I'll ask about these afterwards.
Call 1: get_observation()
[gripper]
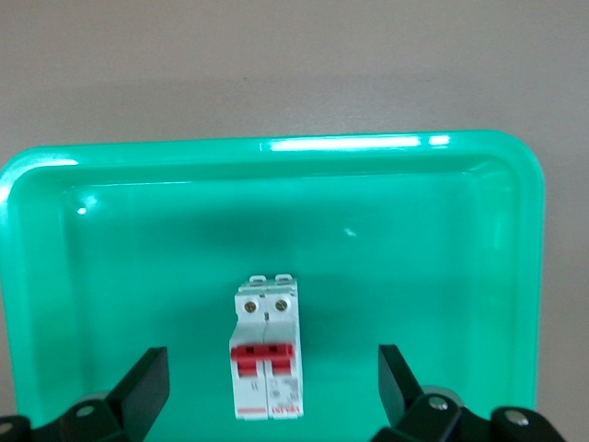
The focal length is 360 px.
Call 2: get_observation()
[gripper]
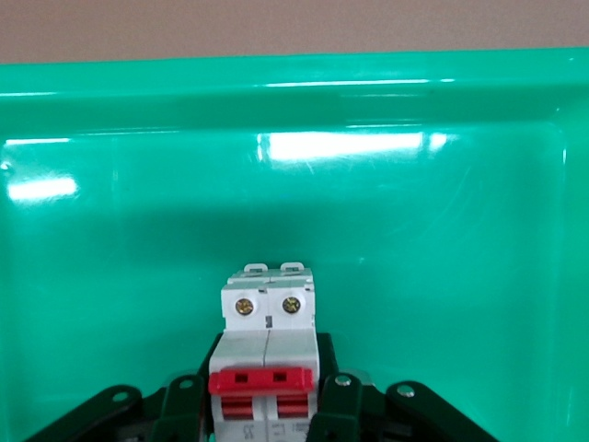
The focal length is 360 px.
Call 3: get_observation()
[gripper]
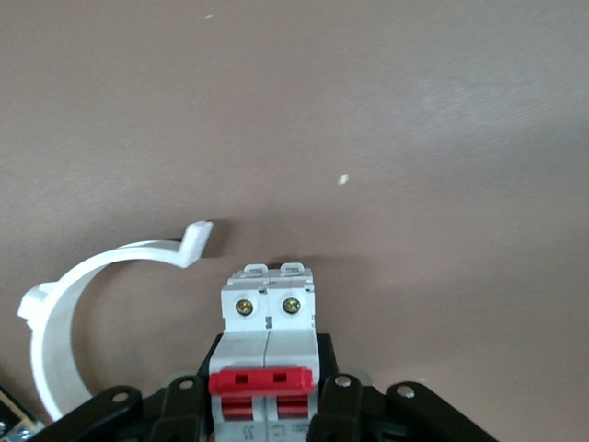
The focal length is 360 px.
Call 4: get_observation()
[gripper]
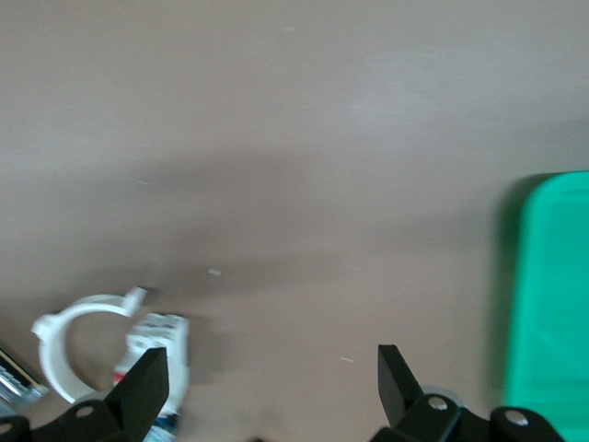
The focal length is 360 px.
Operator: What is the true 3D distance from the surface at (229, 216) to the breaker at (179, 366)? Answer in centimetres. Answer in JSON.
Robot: {"answer_cm": 14.9}
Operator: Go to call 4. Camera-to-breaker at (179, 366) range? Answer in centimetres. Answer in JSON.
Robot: {"answer_cm": 33.2}
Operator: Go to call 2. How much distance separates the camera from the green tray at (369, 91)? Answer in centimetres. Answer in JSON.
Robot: {"answer_cm": 14.2}
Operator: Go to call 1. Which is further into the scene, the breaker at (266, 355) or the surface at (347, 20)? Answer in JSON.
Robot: {"answer": "surface at (347, 20)"}
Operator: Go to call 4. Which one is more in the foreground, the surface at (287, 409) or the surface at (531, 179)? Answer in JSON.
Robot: {"answer": "surface at (531, 179)"}
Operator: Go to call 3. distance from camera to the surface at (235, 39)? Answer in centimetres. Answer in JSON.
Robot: {"answer_cm": 17.5}
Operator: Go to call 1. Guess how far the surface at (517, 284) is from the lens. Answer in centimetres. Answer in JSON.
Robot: {"answer_cm": 21.2}
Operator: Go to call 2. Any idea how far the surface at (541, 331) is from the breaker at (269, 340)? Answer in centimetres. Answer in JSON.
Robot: {"answer_cm": 14.1}
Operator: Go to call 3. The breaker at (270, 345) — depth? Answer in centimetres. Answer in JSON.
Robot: {"answer_cm": 12.7}
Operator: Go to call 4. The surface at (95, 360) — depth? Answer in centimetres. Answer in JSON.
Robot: {"answer_cm": 35.9}
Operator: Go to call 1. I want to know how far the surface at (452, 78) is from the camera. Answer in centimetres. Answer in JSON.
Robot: {"answer_cm": 22.6}
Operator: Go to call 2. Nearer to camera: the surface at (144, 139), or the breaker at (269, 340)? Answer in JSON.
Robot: {"answer": "breaker at (269, 340)"}
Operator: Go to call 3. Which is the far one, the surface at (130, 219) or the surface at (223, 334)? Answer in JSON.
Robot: {"answer": "surface at (130, 219)"}
